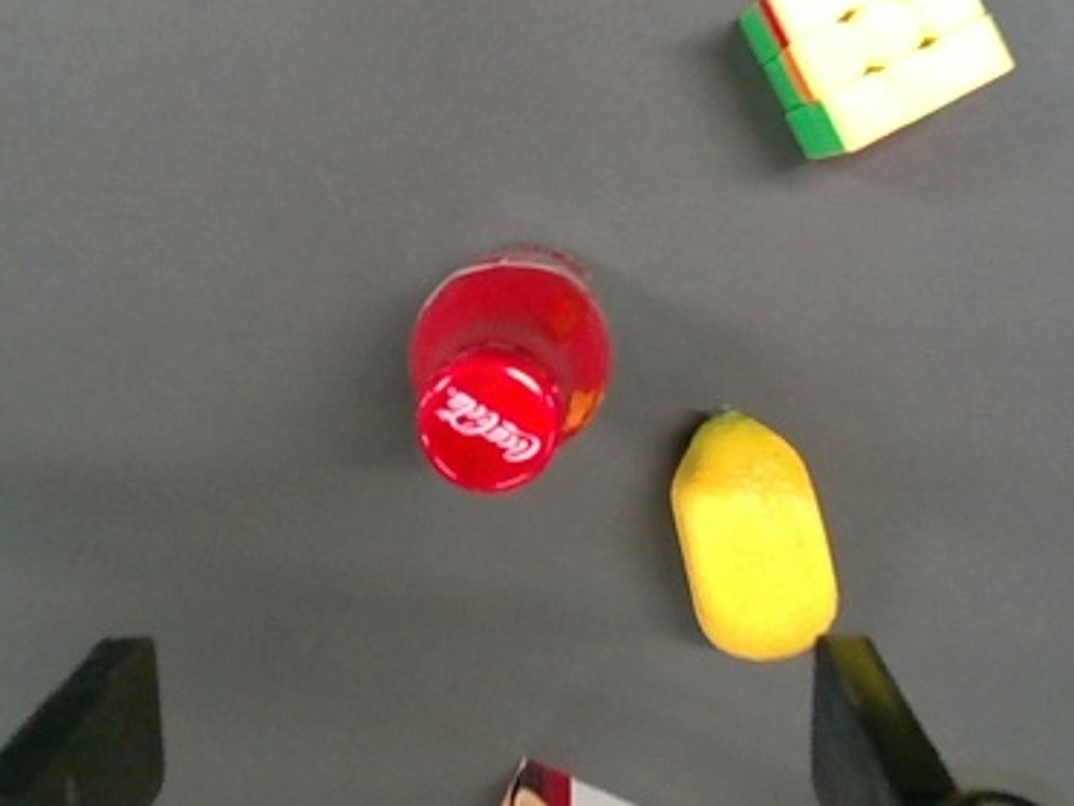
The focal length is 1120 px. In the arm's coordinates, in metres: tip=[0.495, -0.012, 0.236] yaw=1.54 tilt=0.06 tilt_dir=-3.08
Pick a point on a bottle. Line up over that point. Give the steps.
Bottle: pixel (509, 345)
Spot straight below the gripper: (526, 380)
Gap right in the image ~ 0.003 m
Gap up in the image ~ 0.035 m
Image right, in the arm's axes = (cos(yaw), sin(yaw)) = (cos(1.54), sin(1.54)) = (0.031, 1.000)
Image up, in the arm's axes = (-sin(yaw), cos(yaw)) = (-1.000, 0.031)
Move = gap right * image right + gap up * image up = 0.003 * (0.031, 1.000) + 0.035 * (-1.000, 0.031) = (-0.035, 0.004) m
Goal = tip + move = (0.495, -0.012) + (-0.035, 0.004) = (0.460, -0.008) m
Length of the move = sqrt((-0.035)**2 + 0.004**2) = 0.035 m
Lined up to begin with (within 0.02 m)? 0.035 >= 0.02, so no
